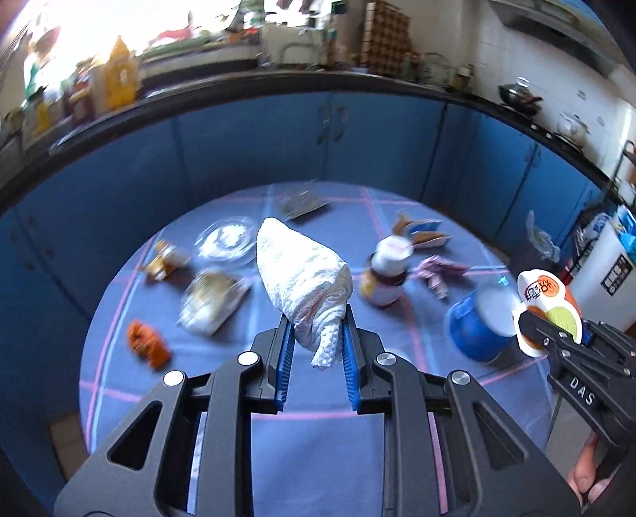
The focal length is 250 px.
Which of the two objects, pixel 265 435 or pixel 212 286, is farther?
pixel 212 286

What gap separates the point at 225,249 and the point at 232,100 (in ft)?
1.014

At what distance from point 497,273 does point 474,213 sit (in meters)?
1.294

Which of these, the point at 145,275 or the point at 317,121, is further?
the point at 317,121

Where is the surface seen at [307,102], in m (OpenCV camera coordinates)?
(-0.022, -0.353, 0.488)

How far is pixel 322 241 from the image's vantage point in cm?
31.7

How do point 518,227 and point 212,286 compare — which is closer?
point 212,286

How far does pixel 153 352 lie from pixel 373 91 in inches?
30.06

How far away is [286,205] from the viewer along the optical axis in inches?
13.87

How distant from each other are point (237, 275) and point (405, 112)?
80.5 centimetres

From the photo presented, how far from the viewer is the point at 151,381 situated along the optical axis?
0.557 feet

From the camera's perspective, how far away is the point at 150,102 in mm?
286

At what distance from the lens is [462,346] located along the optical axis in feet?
0.676

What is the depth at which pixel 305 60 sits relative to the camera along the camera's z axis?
796mm

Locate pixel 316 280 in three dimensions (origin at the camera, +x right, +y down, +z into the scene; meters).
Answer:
(0.000, 0.010, 0.099)

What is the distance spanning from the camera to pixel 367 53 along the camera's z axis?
0.876 meters

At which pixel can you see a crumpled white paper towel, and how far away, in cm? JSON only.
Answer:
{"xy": [303, 286], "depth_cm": 9.9}

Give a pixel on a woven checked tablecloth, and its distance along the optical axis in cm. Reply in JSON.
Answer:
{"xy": [318, 457], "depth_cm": 14.3}

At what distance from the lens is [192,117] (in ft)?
1.155
